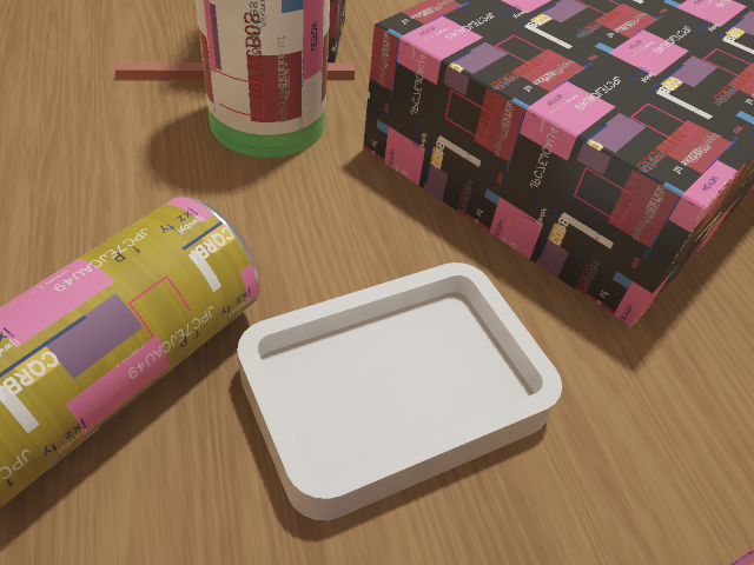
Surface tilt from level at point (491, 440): 90 degrees
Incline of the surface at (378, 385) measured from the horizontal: 0 degrees
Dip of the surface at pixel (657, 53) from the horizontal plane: 0 degrees
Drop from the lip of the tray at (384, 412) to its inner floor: 1 cm
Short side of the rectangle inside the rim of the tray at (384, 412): 6 cm
